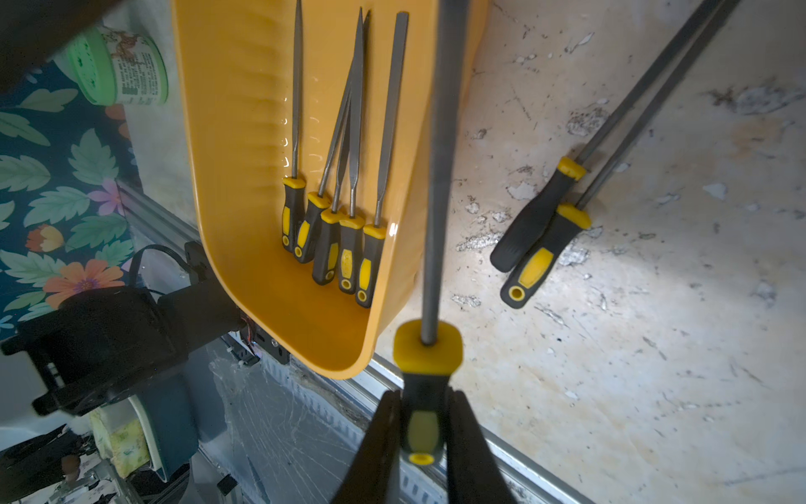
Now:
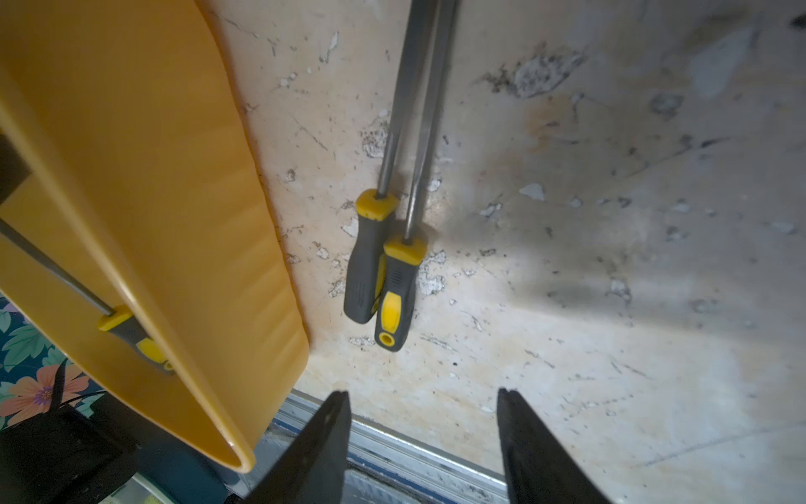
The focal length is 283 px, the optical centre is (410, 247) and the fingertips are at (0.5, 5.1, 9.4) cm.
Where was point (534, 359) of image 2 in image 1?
[648, 347]
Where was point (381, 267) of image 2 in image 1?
[546, 225]
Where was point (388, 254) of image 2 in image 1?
[559, 214]
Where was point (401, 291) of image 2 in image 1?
[556, 249]
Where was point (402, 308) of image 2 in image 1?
[549, 266]
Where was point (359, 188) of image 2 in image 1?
[546, 157]
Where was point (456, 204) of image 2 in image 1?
[635, 188]
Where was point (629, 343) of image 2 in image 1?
[757, 347]
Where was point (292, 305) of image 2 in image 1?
[422, 246]
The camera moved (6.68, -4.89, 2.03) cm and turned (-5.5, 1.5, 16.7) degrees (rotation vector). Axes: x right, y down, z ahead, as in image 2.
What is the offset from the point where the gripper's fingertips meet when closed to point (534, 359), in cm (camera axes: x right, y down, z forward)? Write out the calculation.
Match in image 1: (648, 347)
Lens distortion: small
Corrected for the turn = (648, 347) rotated by (5.5, -1.5, -16.7) degrees = (646, 248)
Shift in x = 646 − 534 = 112 px
Pixels from centre = 646 − 410 = 236 px
Depth = (focal length × move right − pixels from centre × move ahead) / shift = (283 × 6.68 − 236 × 2.03) / 112 = (1890.44 − 479.08) / 112 = 1411.36 / 112 = 12.6 cm
Right of the camera ≈ 5.5 cm
Down from the camera ≈ 4.6 cm
Offset = (right, down, depth) − fingertips = (5.5, 4.6, 12.6) − (0.5, 5.1, 9.4) = (5.0, -0.5, 3.2) cm
Between the fingers? no
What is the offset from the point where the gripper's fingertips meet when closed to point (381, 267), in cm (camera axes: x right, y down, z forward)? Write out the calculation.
Match in image 1: (546, 225)
Lens distortion: small
Corrected for the turn = (546, 225) rotated by (5.5, -1.5, -16.7) degrees = (523, 161)
Shift in x = 523 − 381 = 142 px
Pixels from centre = 523 − 410 = 113 px
Depth = (focal length × move right − pixels from centre × move ahead) / shift = (283 × 6.68 − 113 × 2.03) / 142 = (1890.44 − 229.39) / 142 = 1661.05 / 142 = 11.7 cm
Right of the camera = (x − centre x) × depth / focal length = (381 − 410) × 11.7 / 283 = -1.2 cm
Down from the camera = (y − centre y) × depth / focal length = (267 − 247) × 11.7 / 283 = 0.8 cm
Offset = (right, down, depth) − fingertips = (-1.2, 0.8, 11.7) − (0.5, 5.1, 9.4) = (-1.7, -4.3, 2.3) cm
Between the fingers? no
